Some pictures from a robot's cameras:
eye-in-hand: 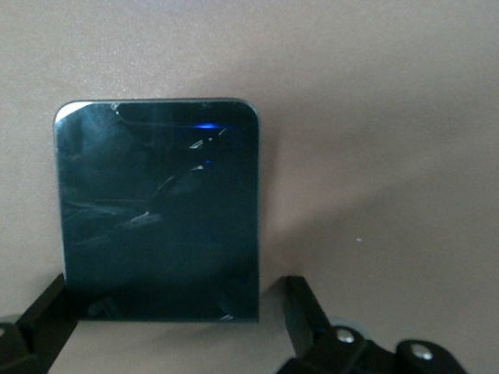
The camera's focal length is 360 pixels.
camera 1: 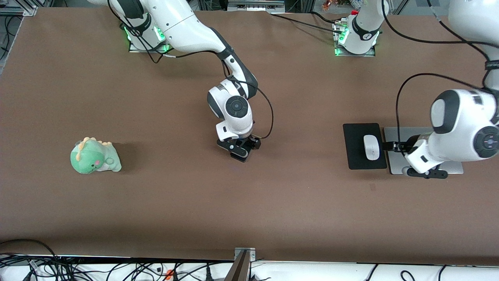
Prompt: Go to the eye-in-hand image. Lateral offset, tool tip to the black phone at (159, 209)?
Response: left: 0.7 centimetres

